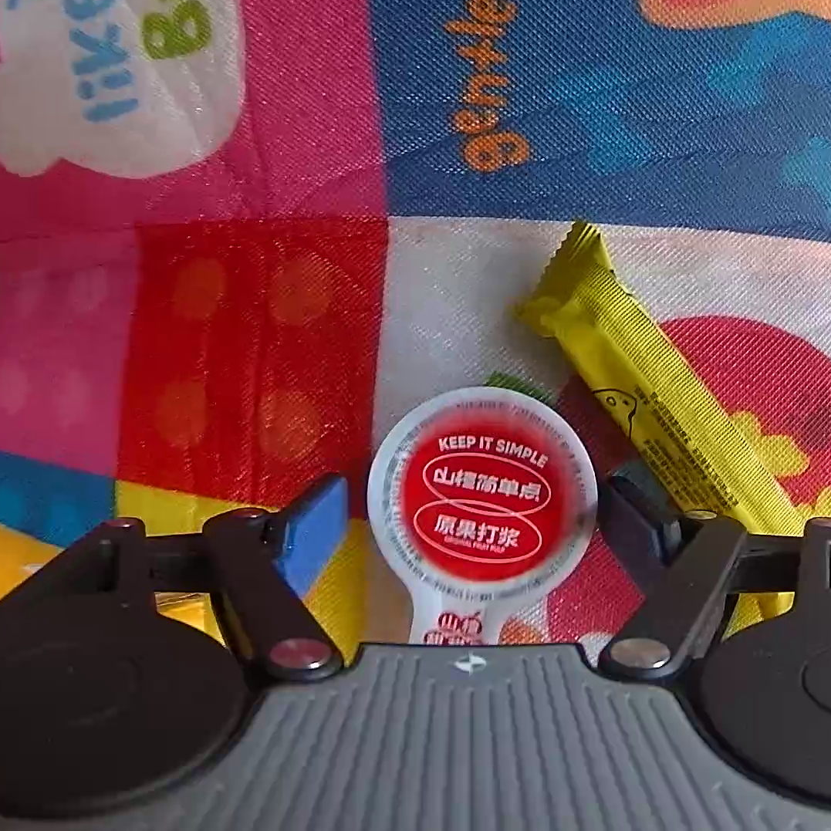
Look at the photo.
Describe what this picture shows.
A two-fingered gripper is positioned around a packaged treat lying on a bright patterned cloth, with another wrapped item nearby.
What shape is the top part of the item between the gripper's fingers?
Round, like a disc
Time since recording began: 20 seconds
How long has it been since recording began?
It has been 20 seconds since recording began.
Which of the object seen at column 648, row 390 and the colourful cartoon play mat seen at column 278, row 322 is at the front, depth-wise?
the object seen at column 648, row 390
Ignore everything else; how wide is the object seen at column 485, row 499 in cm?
5.3 cm
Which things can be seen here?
A gripper, a red and white packaged item, a yellow wrapper and a colourful printed fabric are in view.
